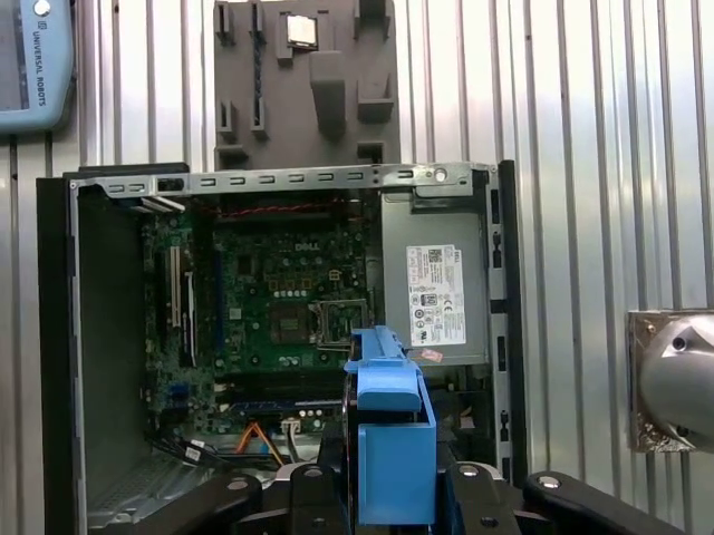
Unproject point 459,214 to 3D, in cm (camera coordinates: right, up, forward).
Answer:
(8.2, 4.5, 34.7)

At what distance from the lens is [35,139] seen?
50.4cm

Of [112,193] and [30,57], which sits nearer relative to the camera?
[112,193]

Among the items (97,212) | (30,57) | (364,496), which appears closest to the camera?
(364,496)

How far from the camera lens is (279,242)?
482 mm

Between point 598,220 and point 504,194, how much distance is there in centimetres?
24.3

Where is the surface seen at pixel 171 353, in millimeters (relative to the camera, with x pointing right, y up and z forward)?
(-199, -88, 478)

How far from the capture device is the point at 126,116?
1.663 feet

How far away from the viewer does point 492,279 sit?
1.103ft

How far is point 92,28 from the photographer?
509 millimetres

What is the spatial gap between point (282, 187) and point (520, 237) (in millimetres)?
303

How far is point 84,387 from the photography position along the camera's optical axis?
0.332 metres

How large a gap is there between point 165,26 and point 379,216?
0.375 meters

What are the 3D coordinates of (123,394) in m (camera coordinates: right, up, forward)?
(-0.217, -0.114, 0.412)

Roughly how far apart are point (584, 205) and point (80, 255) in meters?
0.510

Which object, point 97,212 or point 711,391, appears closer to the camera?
point 97,212

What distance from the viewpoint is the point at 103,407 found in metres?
0.366

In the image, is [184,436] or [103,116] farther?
[103,116]

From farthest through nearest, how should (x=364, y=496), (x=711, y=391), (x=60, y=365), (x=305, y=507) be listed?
(x=711, y=391) → (x=60, y=365) → (x=364, y=496) → (x=305, y=507)

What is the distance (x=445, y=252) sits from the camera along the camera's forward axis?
345 millimetres

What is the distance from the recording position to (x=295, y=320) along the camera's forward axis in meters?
0.480

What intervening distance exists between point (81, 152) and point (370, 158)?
1.091ft

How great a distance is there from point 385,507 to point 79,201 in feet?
1.085
